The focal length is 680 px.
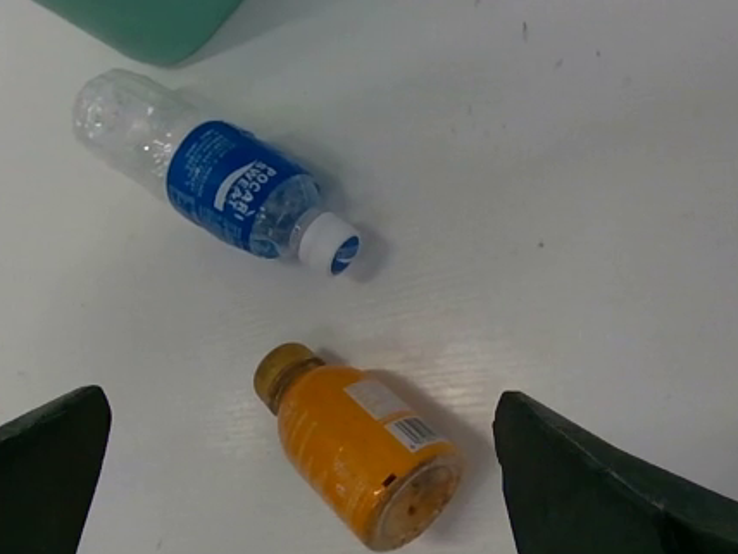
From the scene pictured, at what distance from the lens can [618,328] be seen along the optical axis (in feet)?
1.106

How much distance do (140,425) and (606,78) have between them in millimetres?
347

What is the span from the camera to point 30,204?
20.23 inches

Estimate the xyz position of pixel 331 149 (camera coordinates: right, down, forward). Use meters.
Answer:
(-0.023, -0.077, 0.418)

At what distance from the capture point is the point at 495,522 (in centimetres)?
34.1

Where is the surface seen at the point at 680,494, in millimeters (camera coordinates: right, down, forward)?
(40, 28, 88)

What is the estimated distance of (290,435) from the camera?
33.5 cm

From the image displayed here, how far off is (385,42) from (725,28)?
0.179m

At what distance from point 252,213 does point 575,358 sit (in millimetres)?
182

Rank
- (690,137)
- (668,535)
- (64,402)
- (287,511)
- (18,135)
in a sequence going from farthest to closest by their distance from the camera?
(18,135) → (287,511) → (690,137) → (64,402) → (668,535)

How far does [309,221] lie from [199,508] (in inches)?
7.50

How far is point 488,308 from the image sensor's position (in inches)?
14.29

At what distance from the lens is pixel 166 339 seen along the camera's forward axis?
17.29 inches

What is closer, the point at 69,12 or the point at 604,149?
the point at 604,149

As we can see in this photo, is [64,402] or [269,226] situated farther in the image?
[269,226]

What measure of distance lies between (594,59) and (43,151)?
0.401m

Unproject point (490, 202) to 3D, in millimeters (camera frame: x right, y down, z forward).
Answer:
(65, -40, 374)

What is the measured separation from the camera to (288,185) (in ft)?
1.213

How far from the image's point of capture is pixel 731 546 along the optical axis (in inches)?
2.60

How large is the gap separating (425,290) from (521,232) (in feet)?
0.196

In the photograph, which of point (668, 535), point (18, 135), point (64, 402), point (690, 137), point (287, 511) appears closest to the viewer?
point (668, 535)

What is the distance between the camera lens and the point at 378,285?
38.9 centimetres
